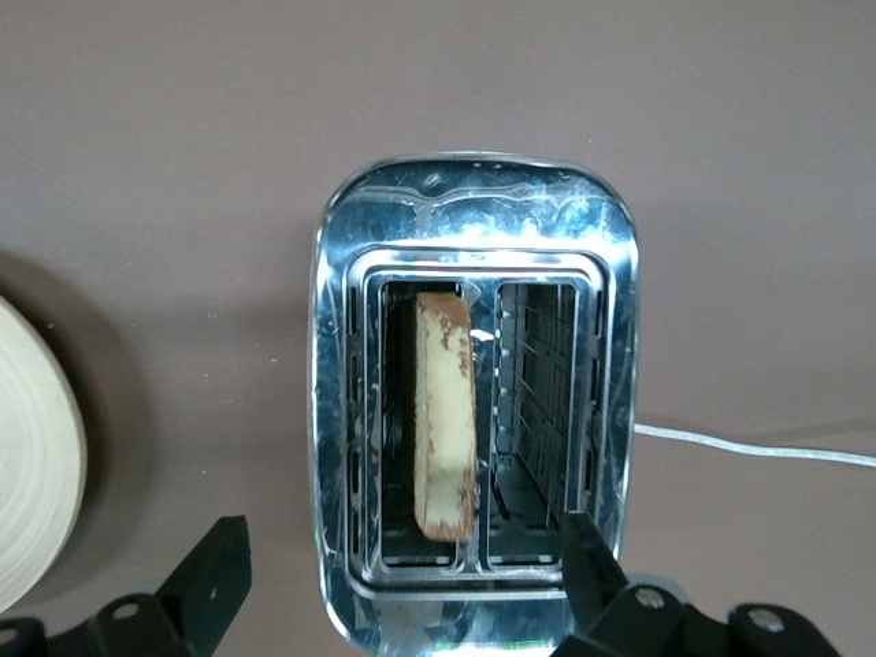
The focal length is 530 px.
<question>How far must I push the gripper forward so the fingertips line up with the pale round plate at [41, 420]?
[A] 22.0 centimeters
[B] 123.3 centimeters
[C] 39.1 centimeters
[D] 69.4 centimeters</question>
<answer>A</answer>
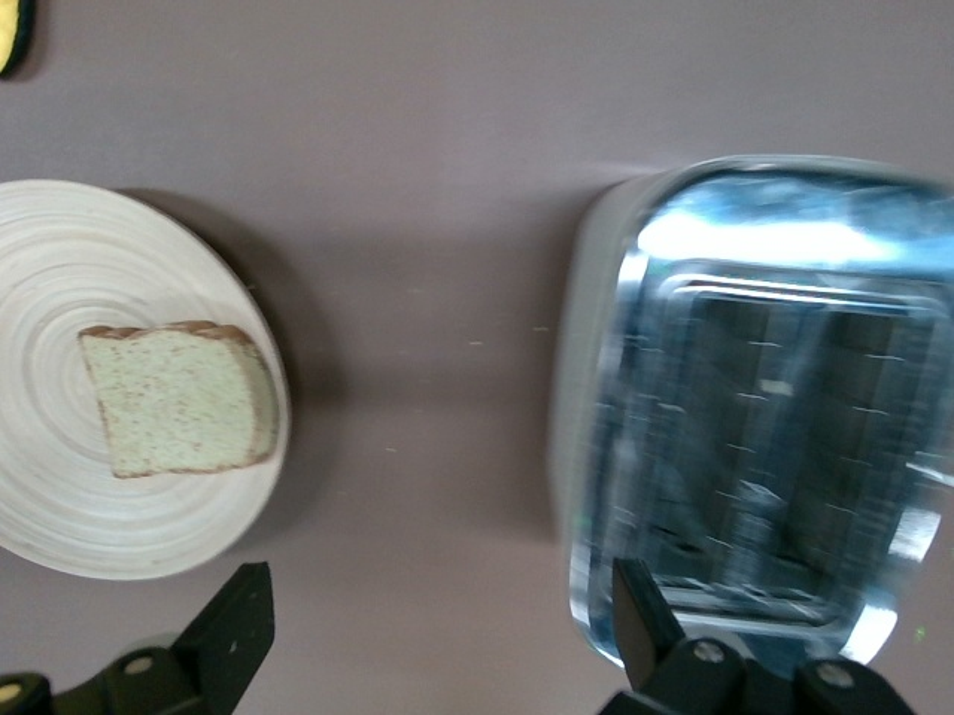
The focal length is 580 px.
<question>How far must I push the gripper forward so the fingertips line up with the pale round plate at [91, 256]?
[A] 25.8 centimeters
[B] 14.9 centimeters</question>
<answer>A</answer>
